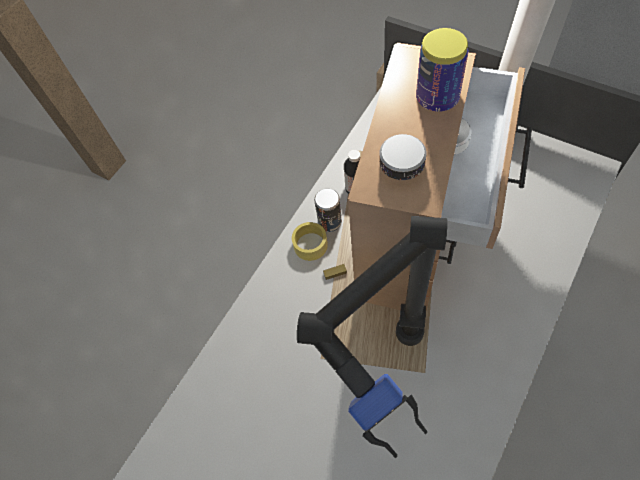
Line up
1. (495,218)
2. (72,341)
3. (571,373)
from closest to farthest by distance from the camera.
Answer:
(495,218), (571,373), (72,341)

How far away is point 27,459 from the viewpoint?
7.206ft

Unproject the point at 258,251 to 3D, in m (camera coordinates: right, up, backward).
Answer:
(-0.282, -0.053, -2.558)

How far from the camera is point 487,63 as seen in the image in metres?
1.520

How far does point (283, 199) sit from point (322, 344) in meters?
1.828

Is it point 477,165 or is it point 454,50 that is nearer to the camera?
point 454,50

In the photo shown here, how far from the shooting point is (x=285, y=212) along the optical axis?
2.648 meters

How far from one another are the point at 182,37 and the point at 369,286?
112.62 inches

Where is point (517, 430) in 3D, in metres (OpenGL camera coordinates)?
(0.743, -0.717, -2.096)

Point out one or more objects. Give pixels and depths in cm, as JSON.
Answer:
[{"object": "can", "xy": [328, 209], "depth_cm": 142.2}]

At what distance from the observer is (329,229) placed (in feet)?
4.954

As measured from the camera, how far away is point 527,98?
5.072ft

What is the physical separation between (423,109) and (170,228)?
5.970 feet

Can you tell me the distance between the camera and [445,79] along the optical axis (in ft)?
3.323

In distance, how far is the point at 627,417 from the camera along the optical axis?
2.086m

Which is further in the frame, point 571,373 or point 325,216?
point 571,373

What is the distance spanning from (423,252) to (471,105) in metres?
0.473

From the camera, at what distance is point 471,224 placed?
99.6cm
